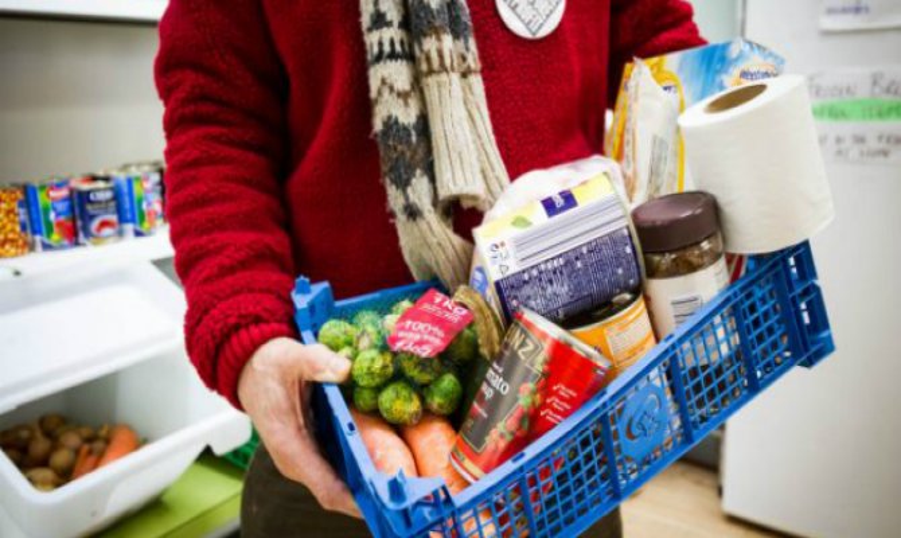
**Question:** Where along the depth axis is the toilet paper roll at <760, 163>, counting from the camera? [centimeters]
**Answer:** 59.4 cm.

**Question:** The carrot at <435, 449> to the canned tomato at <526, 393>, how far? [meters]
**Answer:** Around 0.092 m.

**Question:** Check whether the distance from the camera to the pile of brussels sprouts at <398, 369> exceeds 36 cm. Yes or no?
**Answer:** Yes.

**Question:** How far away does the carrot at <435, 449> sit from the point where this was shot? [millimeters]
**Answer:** I'd say 613 mm.

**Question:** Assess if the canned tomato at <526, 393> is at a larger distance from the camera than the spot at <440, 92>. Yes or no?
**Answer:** No.

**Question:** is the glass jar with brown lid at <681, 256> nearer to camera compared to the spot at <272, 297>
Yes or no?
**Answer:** Yes.

